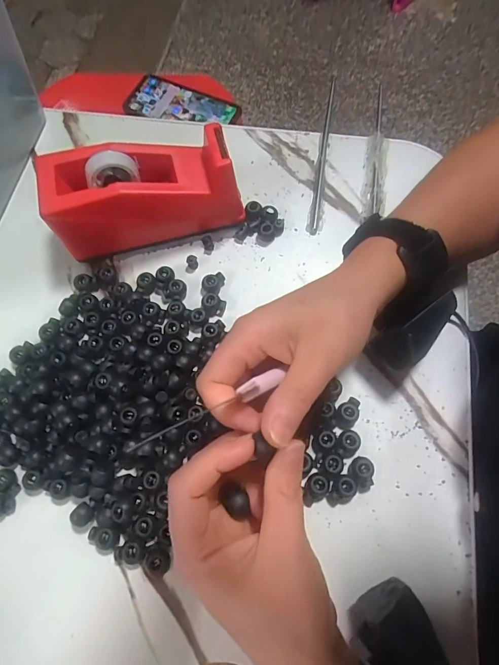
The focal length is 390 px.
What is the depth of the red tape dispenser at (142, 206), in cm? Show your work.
Edges: (38, 210), (234, 170)
Real span ≈ 16.2 cm
Apparent span = √((234 − 38)² + (210 − 170)²) = 200 px
Depth = focal length × real span ÷ apparent span = 390 × 16.2 ÷ 200 = 31.6 cm
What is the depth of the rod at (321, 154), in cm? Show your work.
Edges: (335, 75), (311, 235)
Real span ≈ 15.2 cm
Apparent span = √((335 − 311)² + (235 − 75)²) = 162 px
Depth = focal length × real span ÷ apparent span = 390 × 15.2 ÷ 162 = 36.6 cm
